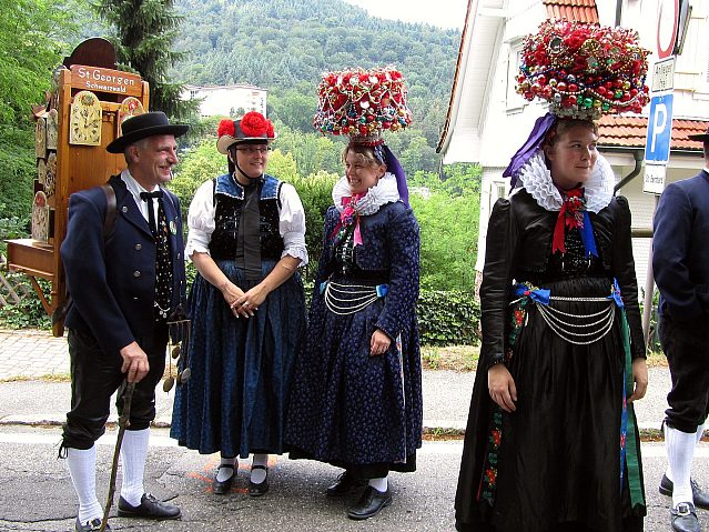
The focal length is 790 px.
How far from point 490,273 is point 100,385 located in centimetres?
192

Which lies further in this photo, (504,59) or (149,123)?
(504,59)

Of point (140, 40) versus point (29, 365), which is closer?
point (29, 365)

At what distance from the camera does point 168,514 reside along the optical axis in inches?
165

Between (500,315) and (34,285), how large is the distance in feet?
8.16

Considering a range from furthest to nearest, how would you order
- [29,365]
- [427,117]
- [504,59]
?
[427,117] → [504,59] → [29,365]

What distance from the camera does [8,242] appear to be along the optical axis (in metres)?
4.18

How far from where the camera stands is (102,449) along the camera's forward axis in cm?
518

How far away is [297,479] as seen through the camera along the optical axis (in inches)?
188

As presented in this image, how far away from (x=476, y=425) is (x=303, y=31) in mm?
64626

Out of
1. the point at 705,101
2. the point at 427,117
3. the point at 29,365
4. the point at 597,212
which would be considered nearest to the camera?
the point at 597,212

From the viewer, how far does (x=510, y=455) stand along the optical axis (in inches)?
128

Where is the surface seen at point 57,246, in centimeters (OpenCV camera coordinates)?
(-140, -9, 375)

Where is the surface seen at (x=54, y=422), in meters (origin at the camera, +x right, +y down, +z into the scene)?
(-2.18, 1.14, 5.78)

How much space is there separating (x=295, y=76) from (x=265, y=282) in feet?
184

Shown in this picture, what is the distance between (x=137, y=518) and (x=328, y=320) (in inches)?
57.3

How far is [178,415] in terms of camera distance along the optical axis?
452 cm

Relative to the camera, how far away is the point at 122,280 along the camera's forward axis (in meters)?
3.76

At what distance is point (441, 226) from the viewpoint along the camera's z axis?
17.2m

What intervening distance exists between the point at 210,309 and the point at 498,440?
188 centimetres

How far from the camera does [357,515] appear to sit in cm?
423

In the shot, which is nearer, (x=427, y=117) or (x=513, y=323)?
(x=513, y=323)

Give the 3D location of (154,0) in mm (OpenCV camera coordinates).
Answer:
(-4443, -5900, 17644)
